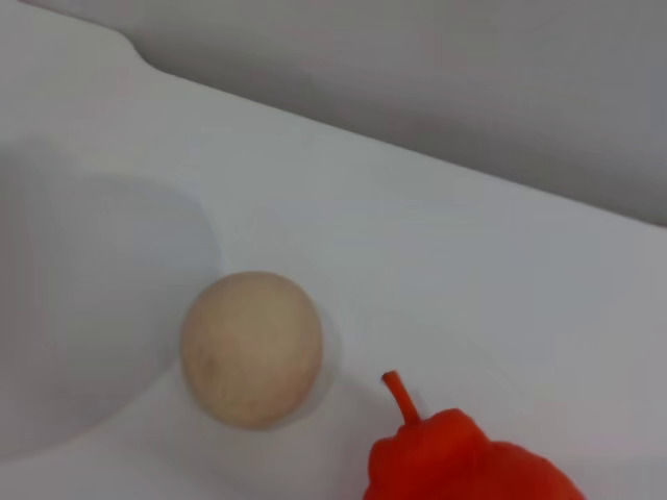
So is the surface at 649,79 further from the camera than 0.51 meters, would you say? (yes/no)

No

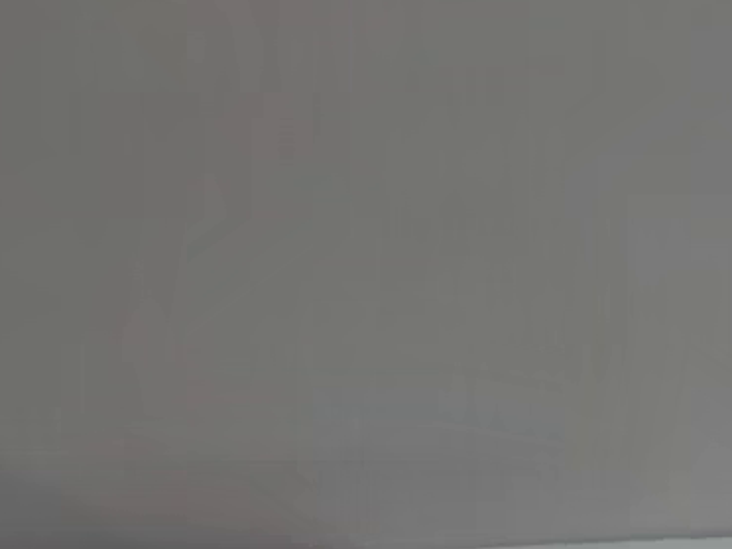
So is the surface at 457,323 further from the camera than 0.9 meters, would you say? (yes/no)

No

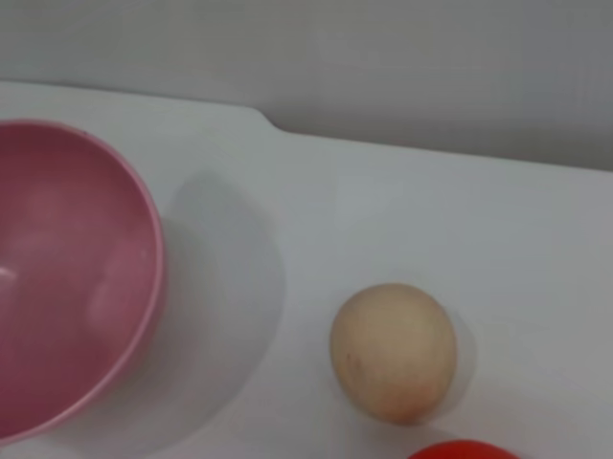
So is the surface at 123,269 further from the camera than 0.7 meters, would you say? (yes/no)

No

